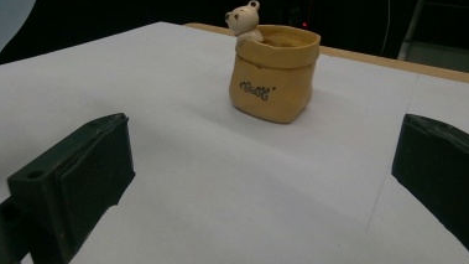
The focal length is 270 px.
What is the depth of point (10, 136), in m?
0.246
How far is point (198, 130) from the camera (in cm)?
25.4
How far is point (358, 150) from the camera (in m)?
0.229
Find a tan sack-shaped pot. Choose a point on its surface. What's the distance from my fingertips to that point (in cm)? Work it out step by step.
Where the fingertips would meet: pixel (260, 135), depth ≈ 11.2 cm
Tan sack-shaped pot: pixel (274, 72), depth ≈ 23.5 cm
Ahead = object depth - fingertip depth = 23.5 - 11.2 = 12.3 cm
Right of the fingertips ≈ 2.2 cm
Down from the fingertips ≈ -4.6 cm
Total distance = √(ahead² + right² + down²) = √(12.3² + 2.2² + (-4.6)²) = 13.3 cm
